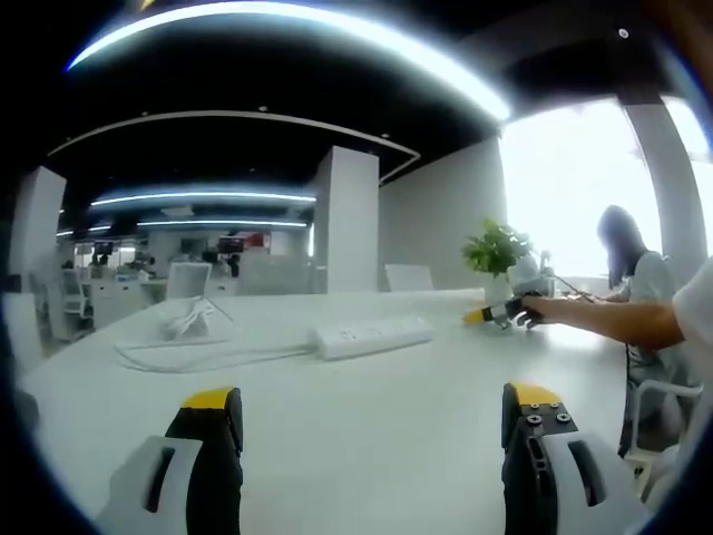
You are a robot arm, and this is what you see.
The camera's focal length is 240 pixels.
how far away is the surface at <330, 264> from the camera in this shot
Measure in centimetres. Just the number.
276.0

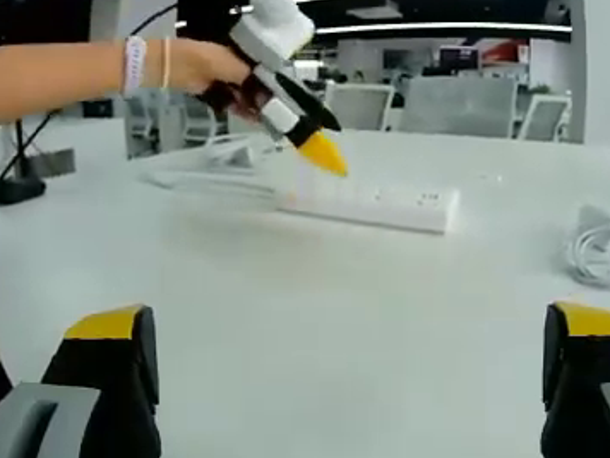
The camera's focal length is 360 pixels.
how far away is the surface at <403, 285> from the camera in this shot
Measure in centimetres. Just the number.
25.2

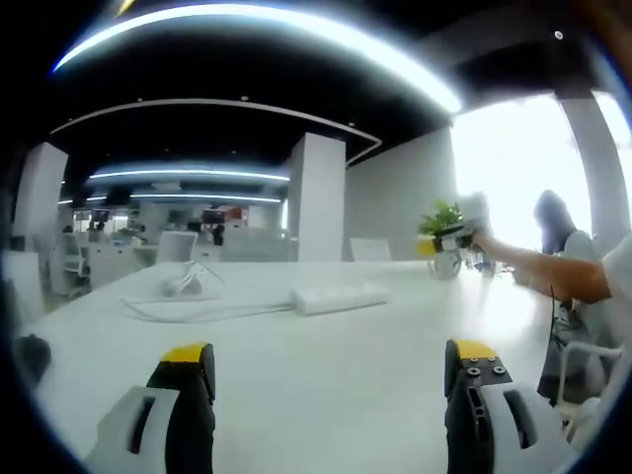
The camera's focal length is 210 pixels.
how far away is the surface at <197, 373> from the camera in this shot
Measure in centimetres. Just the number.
6.6

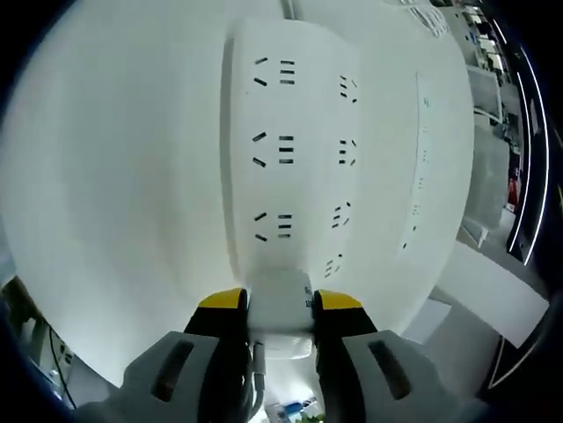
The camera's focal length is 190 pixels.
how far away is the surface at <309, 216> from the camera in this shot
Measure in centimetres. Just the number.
11.2

